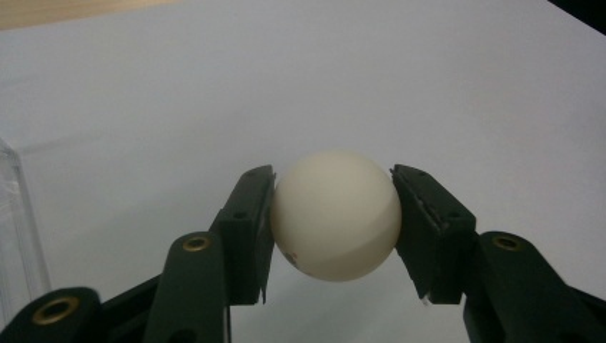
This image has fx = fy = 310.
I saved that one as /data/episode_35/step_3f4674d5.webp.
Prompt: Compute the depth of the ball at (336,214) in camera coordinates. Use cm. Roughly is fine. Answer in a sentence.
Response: The photo places the ball at (336,214) at a depth of 7 centimetres.

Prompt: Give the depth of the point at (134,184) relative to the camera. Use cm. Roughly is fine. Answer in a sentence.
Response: From where the picture was taken, the point at (134,184) is about 18 centimetres away.

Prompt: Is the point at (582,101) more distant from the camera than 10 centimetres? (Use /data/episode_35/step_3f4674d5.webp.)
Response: Yes

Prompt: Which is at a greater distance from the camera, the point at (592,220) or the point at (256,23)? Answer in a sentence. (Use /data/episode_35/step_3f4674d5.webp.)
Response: Checking the point at (592,220) against the point at (256,23), the farther from the camera turns out to be the point at (256,23).

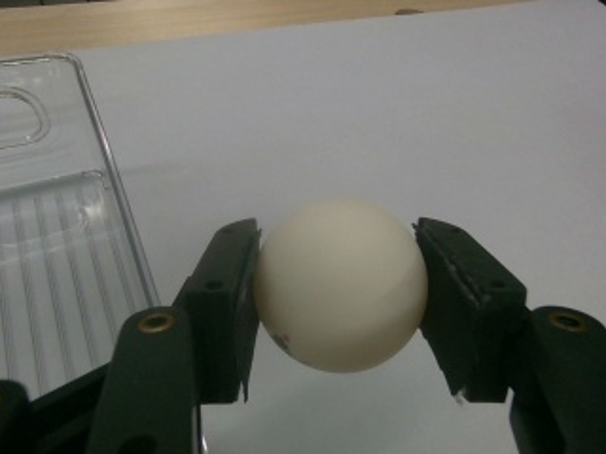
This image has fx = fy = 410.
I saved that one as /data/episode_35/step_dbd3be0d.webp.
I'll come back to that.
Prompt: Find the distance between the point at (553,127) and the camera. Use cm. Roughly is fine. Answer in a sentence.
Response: The range from the camera to the point at (553,127) is 33 centimetres.

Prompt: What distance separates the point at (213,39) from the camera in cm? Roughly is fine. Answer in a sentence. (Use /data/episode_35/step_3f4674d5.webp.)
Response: The point at (213,39) has a depth from the camera of 26 centimetres.

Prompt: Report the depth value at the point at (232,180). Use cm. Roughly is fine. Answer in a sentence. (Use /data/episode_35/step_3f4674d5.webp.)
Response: The point at (232,180) is at a depth of 19 centimetres.

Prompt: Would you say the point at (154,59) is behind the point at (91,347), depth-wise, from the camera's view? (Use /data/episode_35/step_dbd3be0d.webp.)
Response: Yes

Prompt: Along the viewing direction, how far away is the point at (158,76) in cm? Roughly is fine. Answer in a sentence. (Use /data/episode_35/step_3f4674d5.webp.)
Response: In camera coordinates, the point at (158,76) has a depth of 23 centimetres.

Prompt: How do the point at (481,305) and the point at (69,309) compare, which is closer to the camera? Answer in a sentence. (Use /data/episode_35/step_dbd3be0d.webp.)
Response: In the comparison between the point at (481,305) and the point at (69,309), the closer to the camera is the point at (481,305).

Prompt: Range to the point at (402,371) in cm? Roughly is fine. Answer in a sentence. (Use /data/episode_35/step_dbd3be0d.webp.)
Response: The z-distance from the camera to the point at (402,371) is 20 centimetres.

